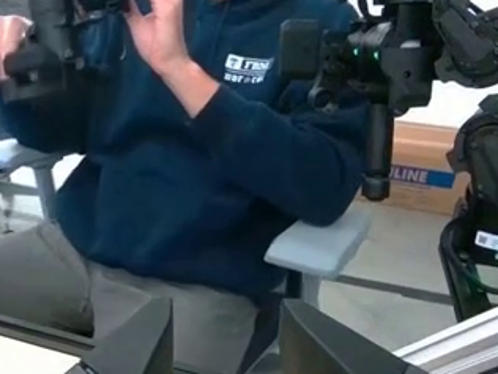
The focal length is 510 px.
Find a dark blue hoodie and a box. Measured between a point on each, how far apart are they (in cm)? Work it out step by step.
Dark blue hoodie: pixel (185, 191), depth ≈ 58.4 cm
Box: pixel (426, 187), depth ≈ 215.4 cm
Offset in the image plane ≈ 104.5 cm
Depth offset = 215.4 - 58.4 = 157.0 cm
Total distance = √(offset in the image plane² + depth offset²) = √(104.5² + 157.0²) = 188.6 cm
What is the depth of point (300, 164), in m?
0.507
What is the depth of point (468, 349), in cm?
25.1
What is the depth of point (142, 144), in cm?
59.6
